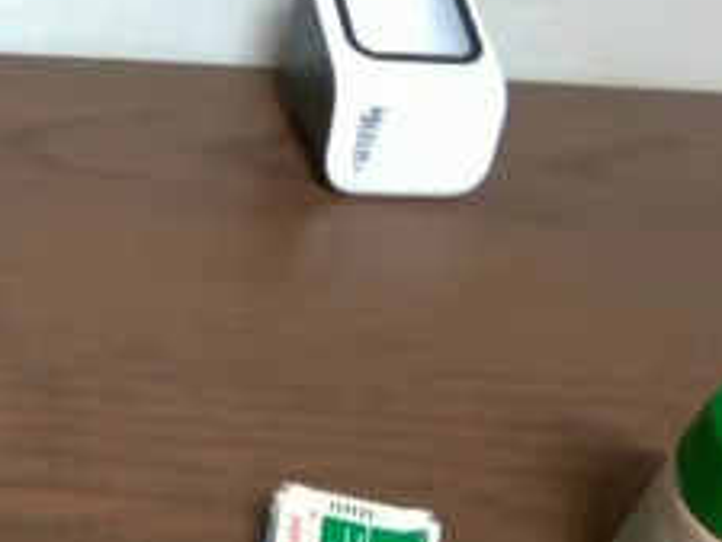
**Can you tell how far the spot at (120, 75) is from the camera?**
The spot at (120, 75) sits about 59 cm away.

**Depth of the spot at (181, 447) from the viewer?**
Estimated at 37 cm.

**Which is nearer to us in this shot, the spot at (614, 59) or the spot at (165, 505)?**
The spot at (165, 505) sits closer.

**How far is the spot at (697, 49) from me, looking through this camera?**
Approximately 73 cm.

